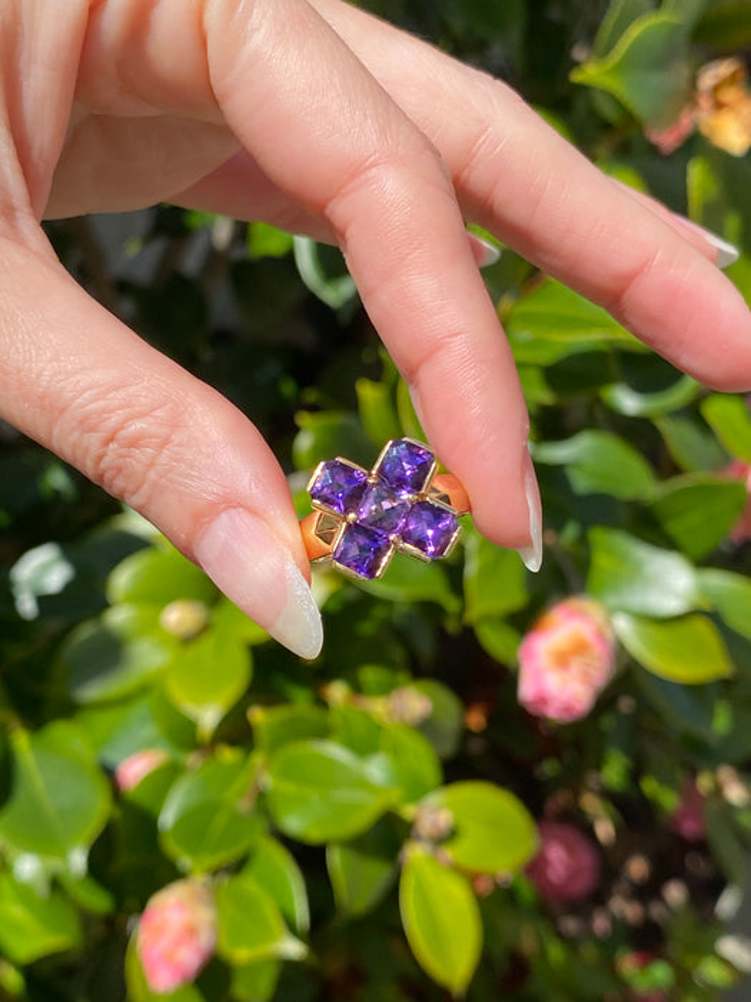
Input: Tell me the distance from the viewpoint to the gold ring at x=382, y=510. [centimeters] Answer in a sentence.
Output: Relative to the camera, the gold ring at x=382, y=510 sits at a depth of 17.1 centimeters.
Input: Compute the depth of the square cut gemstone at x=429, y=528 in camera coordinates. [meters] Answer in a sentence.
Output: From the viewpoint of this photo, the square cut gemstone at x=429, y=528 is 0.173 meters away.
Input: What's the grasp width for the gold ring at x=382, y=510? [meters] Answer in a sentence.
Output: To grasp the gold ring at x=382, y=510, the gripper must open about 0.021 meters.
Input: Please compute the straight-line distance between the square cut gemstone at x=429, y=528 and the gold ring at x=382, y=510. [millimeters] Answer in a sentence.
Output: In the real scene, the square cut gemstone at x=429, y=528 and the gold ring at x=382, y=510 are separated by 7 millimeters, point to point.
